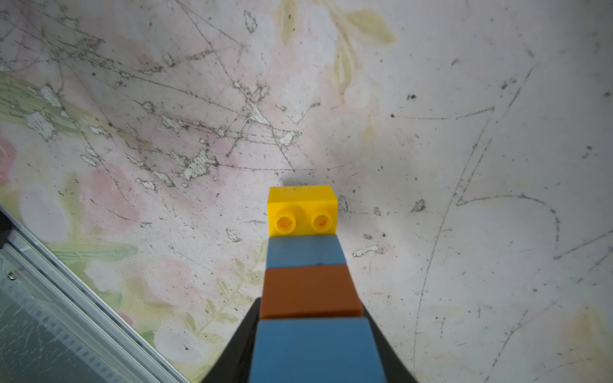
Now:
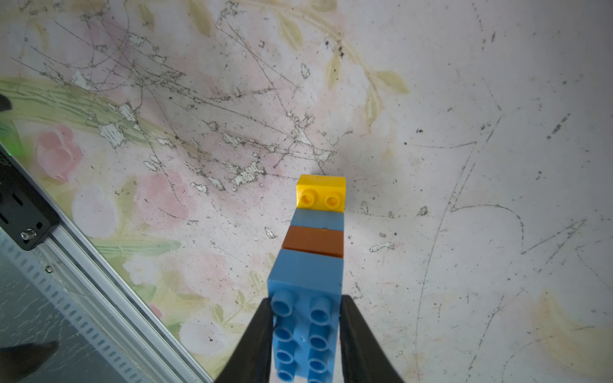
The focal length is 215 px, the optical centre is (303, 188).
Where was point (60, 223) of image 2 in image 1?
[13, 227]
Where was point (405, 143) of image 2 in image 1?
[392, 115]
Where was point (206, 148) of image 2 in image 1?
[145, 136]
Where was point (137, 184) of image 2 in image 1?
[79, 183]
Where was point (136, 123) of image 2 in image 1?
[63, 110]
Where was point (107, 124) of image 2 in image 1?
[32, 113]
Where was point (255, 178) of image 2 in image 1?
[207, 170]
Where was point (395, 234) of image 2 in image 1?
[383, 235]
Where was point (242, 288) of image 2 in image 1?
[211, 297]
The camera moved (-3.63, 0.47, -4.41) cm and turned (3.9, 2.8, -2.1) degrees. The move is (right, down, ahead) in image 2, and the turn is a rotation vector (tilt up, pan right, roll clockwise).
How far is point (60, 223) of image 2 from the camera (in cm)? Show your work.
Match in image 1: (13, 227)
Lens distortion: small
Without the rotation = (13, 227) rotated by (-3.9, -2.8, 2.1) degrees = (-25, 234)
Disparity in x = -25 - 60 = -85 px
Pixels from centre = -25 - 303 = -328 px
Depth = (focal length * move right - pixels from centre * move ahead) / disparity = (215 * (-3.63) - (-328) * (-4.41)) / (-85) = (-780.45 - 1446.48) / (-85) = -2226.93 / (-85) = 26.2 cm
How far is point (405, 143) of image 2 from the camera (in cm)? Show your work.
Match in image 1: (392, 115)
Lens distortion: small
Without the rotation = (392, 115) rotated by (-3.9, -2.8, 2.1) degrees = (381, 135)
Disparity in x = 381 - 405 = -24 px
Pixels from centre = 381 - 303 = 78 px
Depth = (focal length * move right - pixels from centre * move ahead) / disparity = (215 * (-3.63) - 78 * (-4.41)) / (-24) = (-780.45 - (-343.98)) / (-24) = -436.47 / (-24) = 18.2 cm
